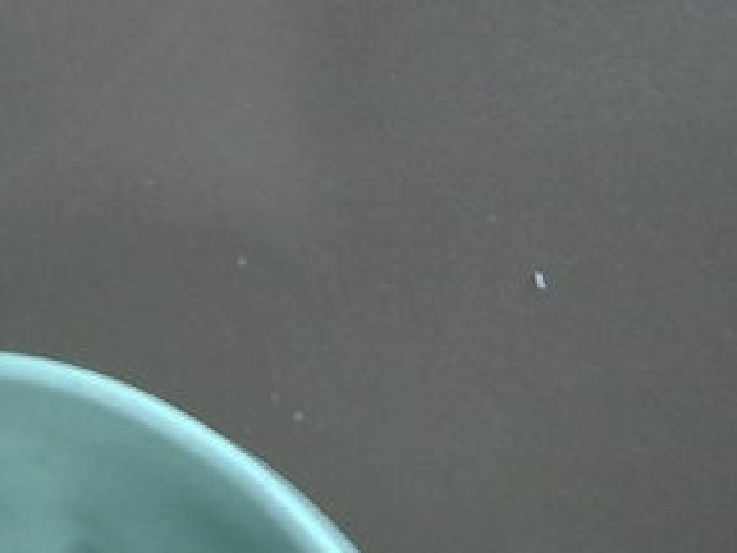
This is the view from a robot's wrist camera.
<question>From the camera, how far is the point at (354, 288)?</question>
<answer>Roughly 20.2 centimetres</answer>
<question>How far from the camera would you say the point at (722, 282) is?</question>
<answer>Roughly 18.6 centimetres</answer>
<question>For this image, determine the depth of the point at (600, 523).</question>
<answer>Roughly 18.9 centimetres</answer>
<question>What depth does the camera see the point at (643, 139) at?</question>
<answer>Roughly 19.0 centimetres</answer>
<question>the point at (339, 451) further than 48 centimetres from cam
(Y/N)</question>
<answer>N</answer>
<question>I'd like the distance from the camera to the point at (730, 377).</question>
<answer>Roughly 18.5 centimetres</answer>
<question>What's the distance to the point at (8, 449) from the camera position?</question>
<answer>Roughly 19.3 centimetres</answer>
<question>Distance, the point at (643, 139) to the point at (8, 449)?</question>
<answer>Roughly 11.4 centimetres</answer>
